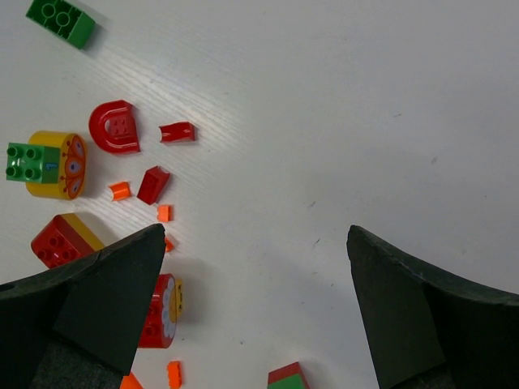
1. A stop to keep the green studded plastic brick at 63,19 from being dragged toward the gripper should go on which side of the green studded plastic brick at 63,19, right or left, in the camera's view?
Right
2. In an upside-down mirrored copy of this picture, flipped only top to bottom, which half holds the green block at 31,162: left or right?
Left
3. Which side should I shove the green block at 31,162 from, right or left, so it slides out of the frame across the closer side edge?
Right
